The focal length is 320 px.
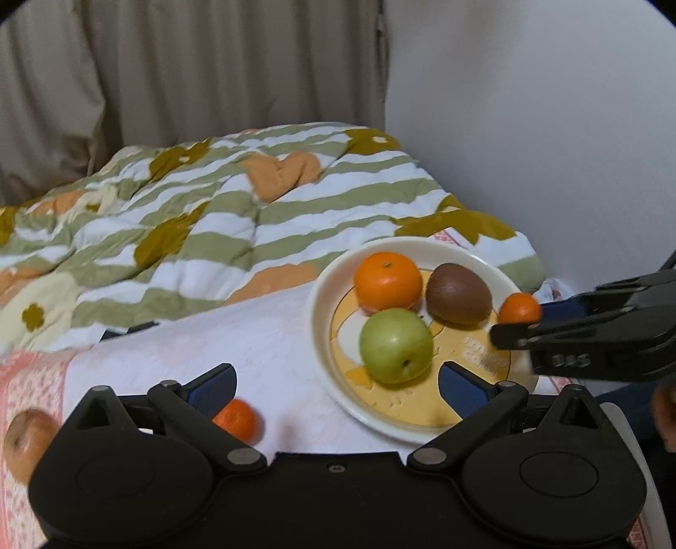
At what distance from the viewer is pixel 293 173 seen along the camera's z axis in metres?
0.788

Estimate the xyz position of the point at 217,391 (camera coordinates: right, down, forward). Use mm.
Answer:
(-51, 41, 122)

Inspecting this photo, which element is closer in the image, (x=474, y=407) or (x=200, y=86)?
(x=474, y=407)

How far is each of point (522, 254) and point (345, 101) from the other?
112.7cm

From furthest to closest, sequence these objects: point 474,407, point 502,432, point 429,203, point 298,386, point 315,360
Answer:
point 429,203 → point 298,386 → point 315,360 → point 474,407 → point 502,432

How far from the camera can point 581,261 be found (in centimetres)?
57.7

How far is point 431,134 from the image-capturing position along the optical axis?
960mm

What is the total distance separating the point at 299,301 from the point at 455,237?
0.214 meters

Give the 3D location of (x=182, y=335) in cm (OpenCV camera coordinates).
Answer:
(-14.7, 4.0, 27.3)

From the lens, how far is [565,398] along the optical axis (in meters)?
0.078

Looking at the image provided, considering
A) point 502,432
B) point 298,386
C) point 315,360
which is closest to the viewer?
point 502,432

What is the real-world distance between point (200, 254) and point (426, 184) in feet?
1.884

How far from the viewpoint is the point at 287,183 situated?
77.1 centimetres

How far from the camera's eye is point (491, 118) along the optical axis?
69.2cm

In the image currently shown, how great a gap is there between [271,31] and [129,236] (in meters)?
0.940

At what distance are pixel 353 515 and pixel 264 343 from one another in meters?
0.232

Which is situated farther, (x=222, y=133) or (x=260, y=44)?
(x=222, y=133)

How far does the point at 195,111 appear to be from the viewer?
3.414ft

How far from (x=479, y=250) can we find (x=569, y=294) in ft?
1.176

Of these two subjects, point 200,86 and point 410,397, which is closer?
point 410,397

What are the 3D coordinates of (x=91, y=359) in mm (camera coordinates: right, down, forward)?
(-252, 67, 244)

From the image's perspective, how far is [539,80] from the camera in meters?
0.494

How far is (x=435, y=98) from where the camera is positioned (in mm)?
864
